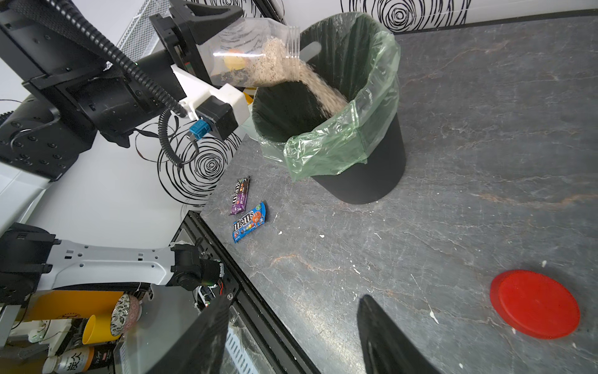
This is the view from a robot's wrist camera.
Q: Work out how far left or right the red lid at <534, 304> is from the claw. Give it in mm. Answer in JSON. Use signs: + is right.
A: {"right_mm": 281}
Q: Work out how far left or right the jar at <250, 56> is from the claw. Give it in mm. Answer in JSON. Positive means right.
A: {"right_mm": -56}
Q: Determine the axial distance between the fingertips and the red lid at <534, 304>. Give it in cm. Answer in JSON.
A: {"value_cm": 10.1}
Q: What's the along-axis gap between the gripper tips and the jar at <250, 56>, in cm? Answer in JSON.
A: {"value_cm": 23.8}
